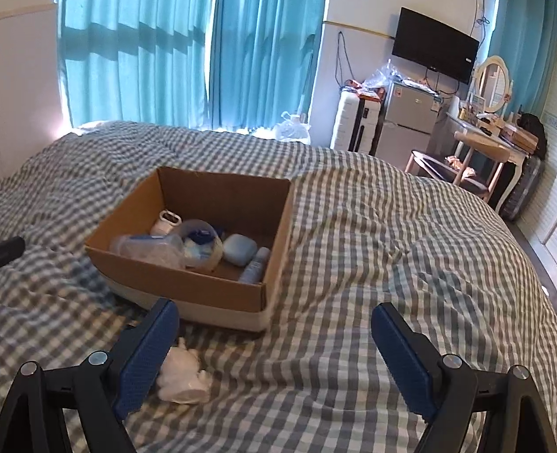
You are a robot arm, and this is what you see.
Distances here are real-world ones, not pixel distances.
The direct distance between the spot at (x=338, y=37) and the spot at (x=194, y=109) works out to 4.3ft.
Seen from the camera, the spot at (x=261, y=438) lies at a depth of 0.6ft.
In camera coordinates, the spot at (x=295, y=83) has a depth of 7.0ft.
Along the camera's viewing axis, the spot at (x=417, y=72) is 5.7ft out.
